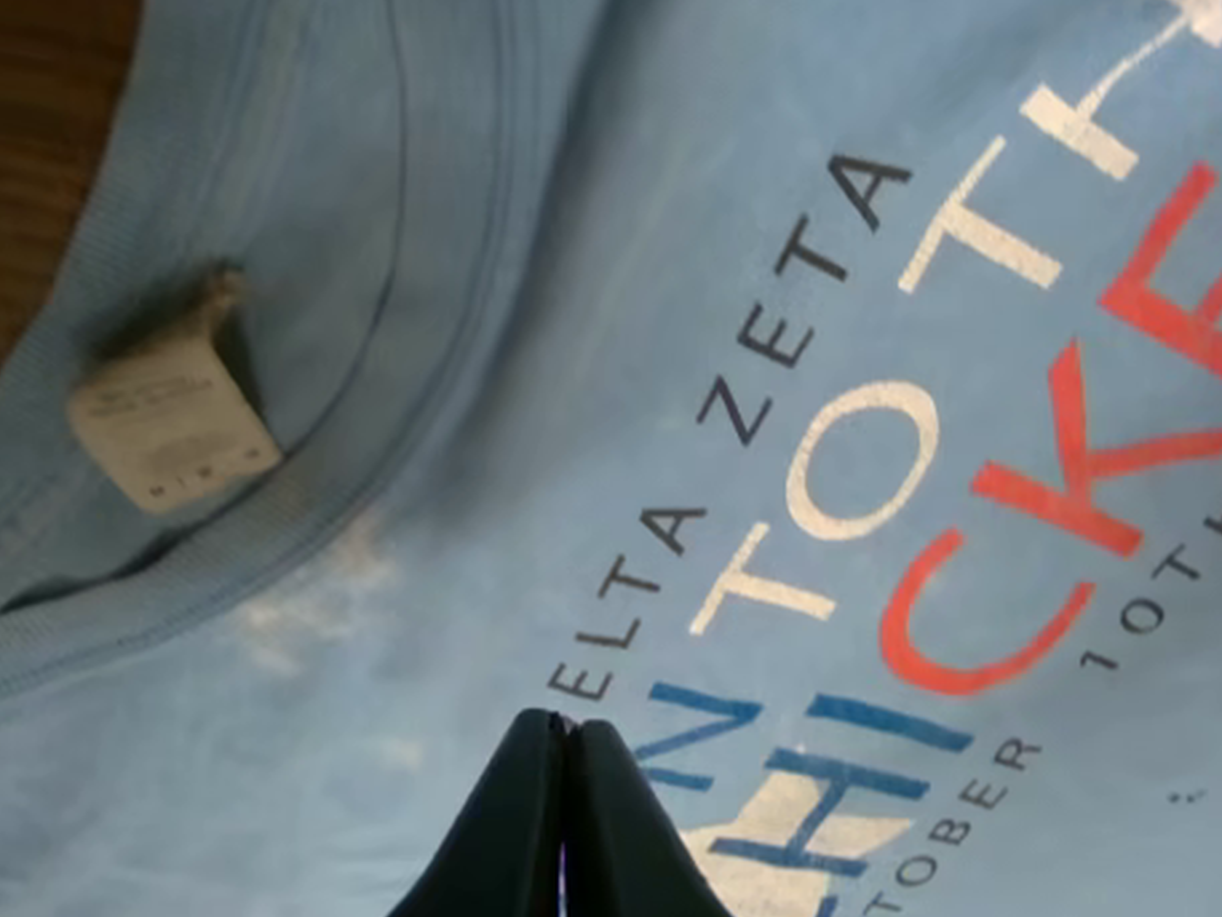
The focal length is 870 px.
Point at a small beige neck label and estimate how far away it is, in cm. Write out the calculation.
Location: (172, 431)
Opposite edges: (145, 343), (247, 476)
Span in the image = sqrt((247 - 145)^2 + (476 - 343)^2) = 168 px
Real span ≈ 3.0 cm
Depth = focal length * real span / span in the image = 870 * 3.0 / 168 = 15.5 cm
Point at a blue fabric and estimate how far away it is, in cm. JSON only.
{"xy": [546, 175], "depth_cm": 14.4}
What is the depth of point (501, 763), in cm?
7.9
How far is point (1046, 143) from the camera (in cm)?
15.5
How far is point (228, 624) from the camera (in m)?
0.178
